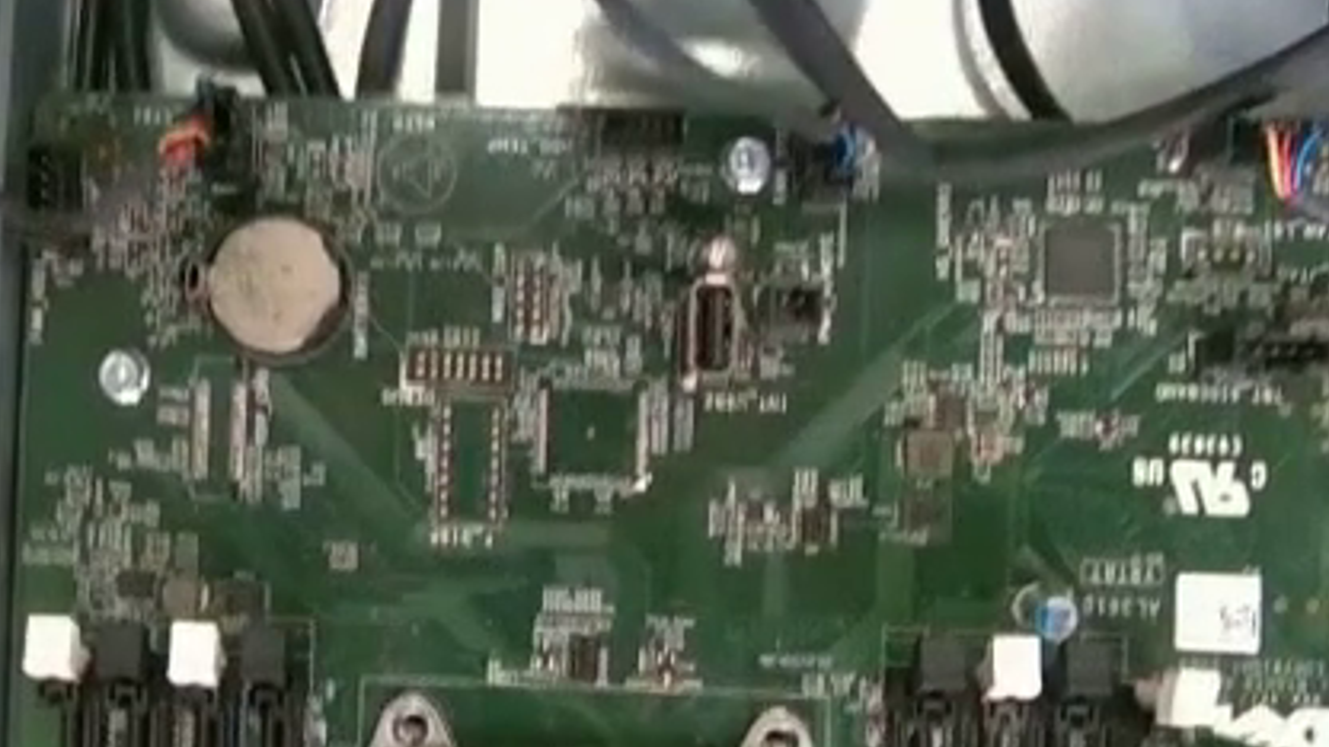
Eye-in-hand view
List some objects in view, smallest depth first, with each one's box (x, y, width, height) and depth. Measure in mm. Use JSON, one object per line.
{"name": "silver screw", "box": [722, 137, 51, 61], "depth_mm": 194}
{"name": "silver screw", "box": [99, 348, 51, 61], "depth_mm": 195}

